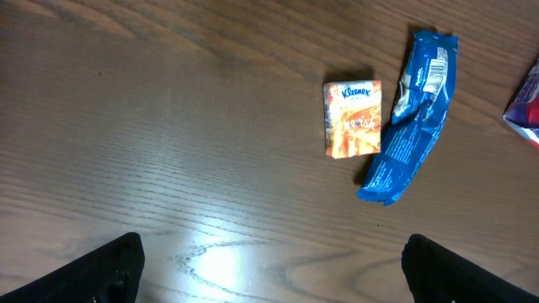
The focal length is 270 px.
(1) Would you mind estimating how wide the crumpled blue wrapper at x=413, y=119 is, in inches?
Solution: 2.1
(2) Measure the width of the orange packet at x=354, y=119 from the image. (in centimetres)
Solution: 5.7
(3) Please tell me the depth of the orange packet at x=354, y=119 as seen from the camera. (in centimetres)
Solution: 26.7
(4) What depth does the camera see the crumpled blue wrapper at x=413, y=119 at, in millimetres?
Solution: 283
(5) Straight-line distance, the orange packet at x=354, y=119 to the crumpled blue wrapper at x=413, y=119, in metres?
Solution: 0.069
